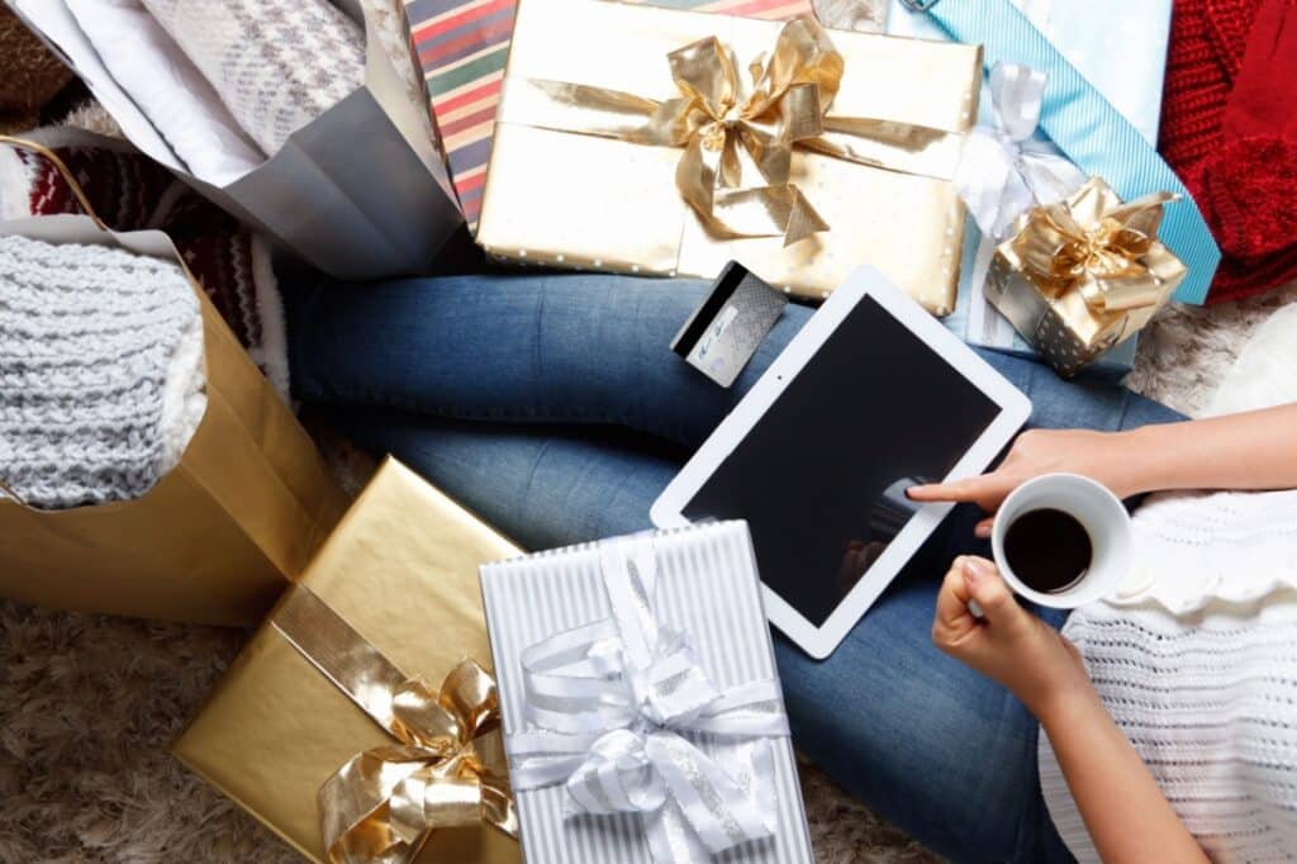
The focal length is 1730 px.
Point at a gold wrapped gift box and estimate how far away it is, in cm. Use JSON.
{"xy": [386, 612], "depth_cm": 127.8}
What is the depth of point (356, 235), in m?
1.306
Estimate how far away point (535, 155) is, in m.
1.354
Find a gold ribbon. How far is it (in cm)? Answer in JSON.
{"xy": [739, 129], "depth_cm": 134.1}
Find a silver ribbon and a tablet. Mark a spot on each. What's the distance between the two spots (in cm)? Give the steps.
Silver ribbon: pixel (647, 724), depth ~ 115.2 cm
Tablet: pixel (846, 454), depth ~ 129.8 cm
Difference across the image ~ 23.1 cm
Depth difference = 129.8 - 115.2 = 14.6 cm
Distance = sqrt(difference across the image**2 + depth difference**2) = sqrt(23.1**2 + 14.6**2) = 27.3 cm
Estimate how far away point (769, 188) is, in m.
1.339
